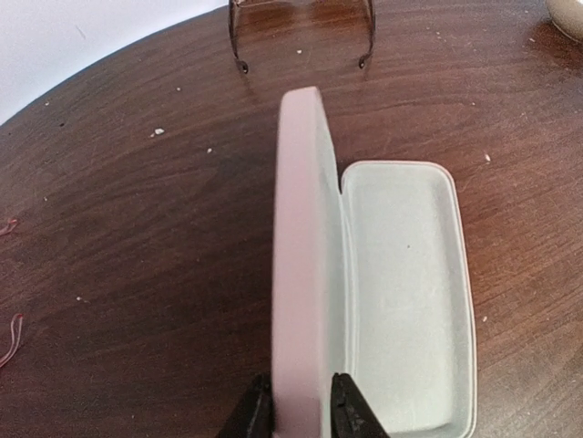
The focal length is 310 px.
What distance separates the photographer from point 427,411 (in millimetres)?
134

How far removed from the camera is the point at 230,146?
0.208 m

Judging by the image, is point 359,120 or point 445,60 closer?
point 359,120

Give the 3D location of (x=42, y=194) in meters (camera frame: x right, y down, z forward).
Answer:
(-0.238, -0.031, 0.214)

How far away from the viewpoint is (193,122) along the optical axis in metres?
0.220

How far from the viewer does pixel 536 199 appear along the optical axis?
0.174 meters

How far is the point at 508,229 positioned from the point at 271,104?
191 mm

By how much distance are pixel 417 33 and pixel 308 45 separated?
111mm

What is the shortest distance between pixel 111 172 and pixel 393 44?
0.883 ft

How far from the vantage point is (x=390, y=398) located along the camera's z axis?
0.456 feet

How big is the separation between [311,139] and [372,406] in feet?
0.436

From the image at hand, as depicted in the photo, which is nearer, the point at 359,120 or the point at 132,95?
the point at 359,120

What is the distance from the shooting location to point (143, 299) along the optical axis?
0.173m

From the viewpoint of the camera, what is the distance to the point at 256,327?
0.162 meters

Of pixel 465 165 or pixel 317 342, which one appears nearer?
pixel 317 342

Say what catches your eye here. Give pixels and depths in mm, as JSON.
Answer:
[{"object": "open pink case", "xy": [301, 274], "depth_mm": 88}]

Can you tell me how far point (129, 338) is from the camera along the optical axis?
164 millimetres

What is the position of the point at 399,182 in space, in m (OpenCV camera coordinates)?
(0.060, -0.027, 0.177)
